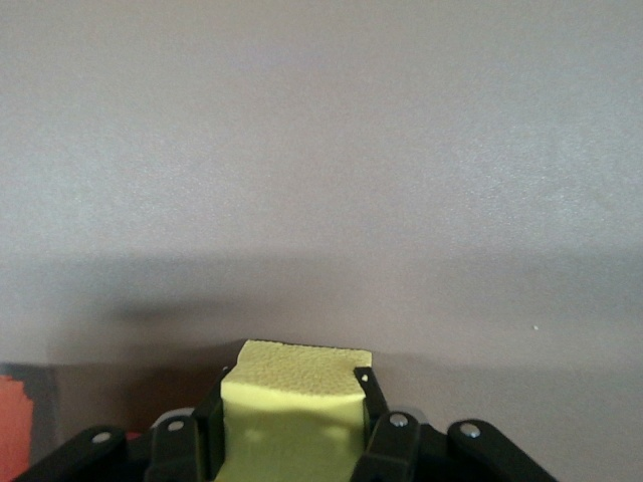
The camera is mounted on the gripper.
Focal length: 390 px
The yellow block located at (290,412) lies at roughly 12.7 centimetres from the camera.
The range from the camera to the spot at pixel (348,80) is 18.5 centimetres.
The range from the camera to the spot at pixel (244,66) is 19.0 centimetres.
